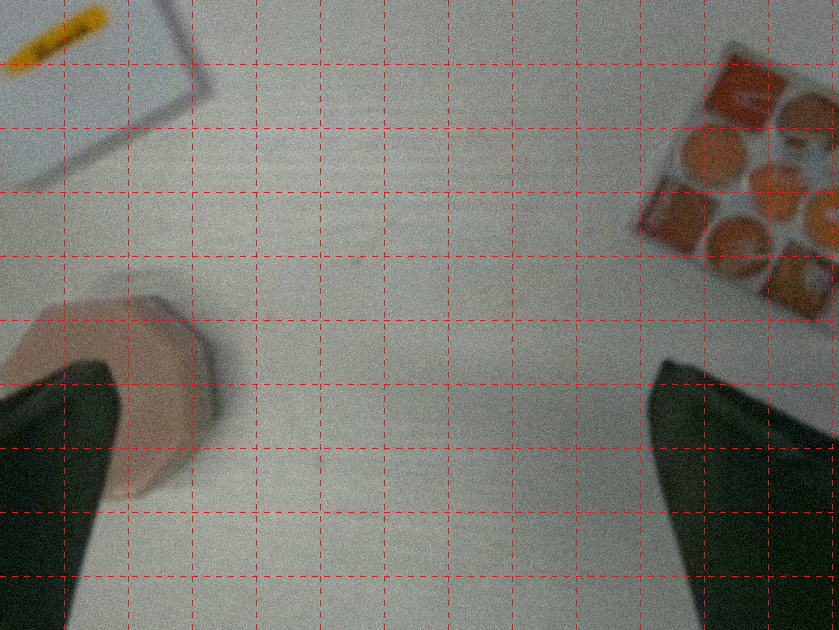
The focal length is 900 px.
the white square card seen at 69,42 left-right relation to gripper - Left.
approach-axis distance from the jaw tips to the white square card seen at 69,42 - 17.0 cm.
